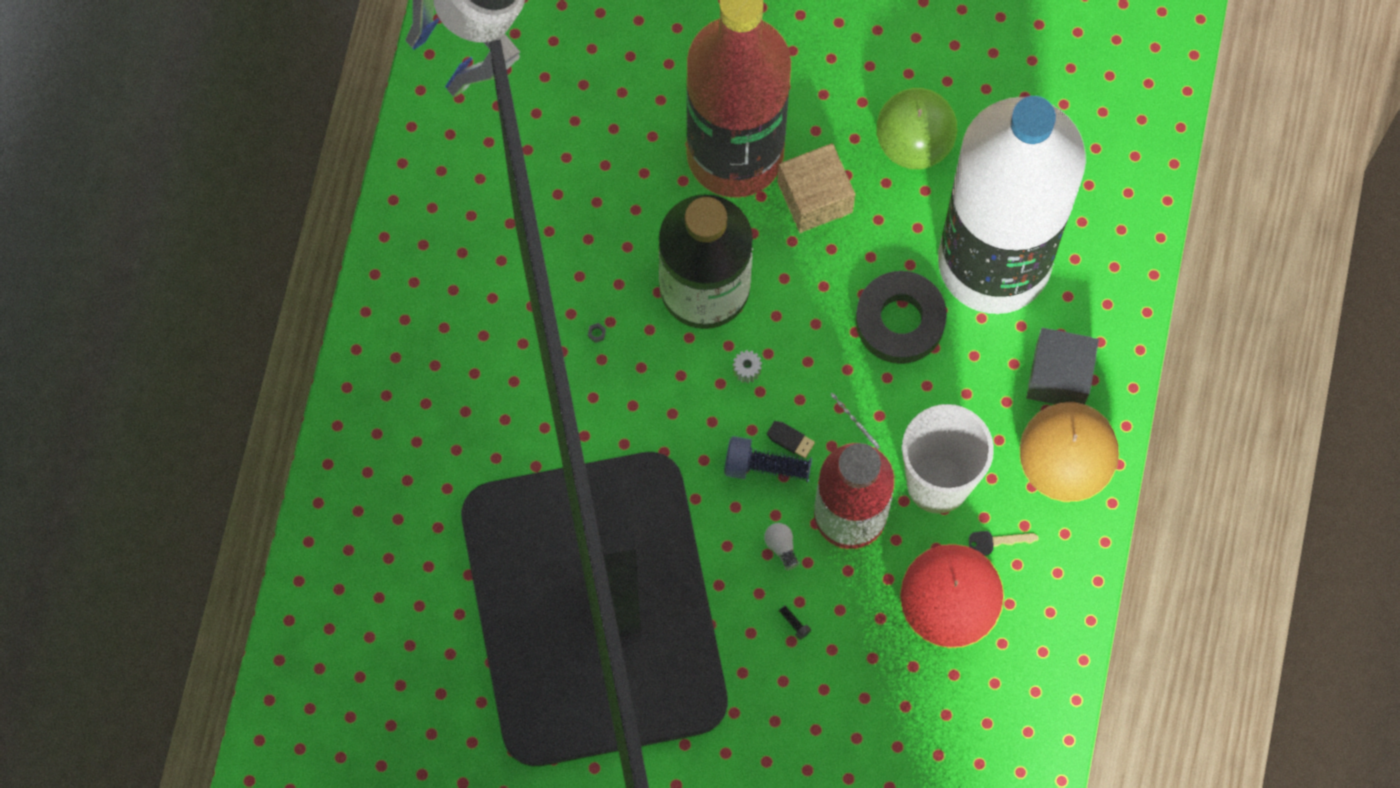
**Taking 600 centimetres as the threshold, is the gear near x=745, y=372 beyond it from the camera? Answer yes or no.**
no

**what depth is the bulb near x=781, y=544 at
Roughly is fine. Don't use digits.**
two hundred fifty-nine centimetres

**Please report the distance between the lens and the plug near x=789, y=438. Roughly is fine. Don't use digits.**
two hundred sixty-three centimetres

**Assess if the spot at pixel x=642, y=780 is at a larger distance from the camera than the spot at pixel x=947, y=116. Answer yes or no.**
no

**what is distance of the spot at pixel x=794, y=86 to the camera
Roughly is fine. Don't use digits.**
two hundred seventy-one centimetres

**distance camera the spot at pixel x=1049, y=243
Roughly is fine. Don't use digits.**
two hundred fifty-three centimetres

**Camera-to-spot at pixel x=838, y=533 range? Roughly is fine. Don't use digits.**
two hundred fifty-seven centimetres

